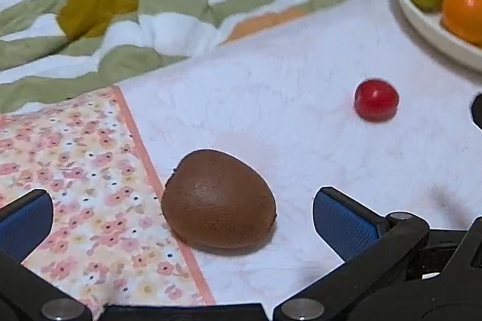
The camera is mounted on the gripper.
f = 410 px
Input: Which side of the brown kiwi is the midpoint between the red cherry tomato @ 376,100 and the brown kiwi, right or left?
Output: right
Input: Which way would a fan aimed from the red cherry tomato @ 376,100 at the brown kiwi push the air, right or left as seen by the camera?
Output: left
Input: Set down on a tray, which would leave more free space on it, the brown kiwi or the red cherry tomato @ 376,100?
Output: the red cherry tomato
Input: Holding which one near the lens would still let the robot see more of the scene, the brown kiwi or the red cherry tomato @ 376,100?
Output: the red cherry tomato
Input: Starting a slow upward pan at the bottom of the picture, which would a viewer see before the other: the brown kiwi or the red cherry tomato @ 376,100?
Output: the brown kiwi
